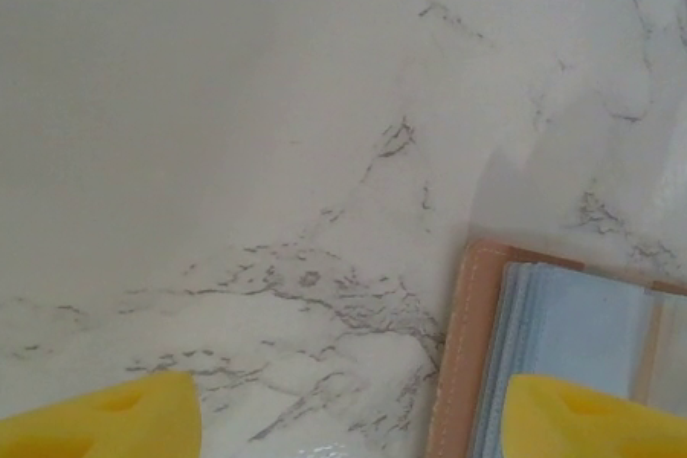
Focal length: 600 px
One statement says the pale blue card near x=577, y=359 is right of the image centre; another says it is left. Which should be accepted, the second or the first?
The first.
To turn away from the pale blue card near x=577, y=359, should the wrist camera pan right or left?
Left.
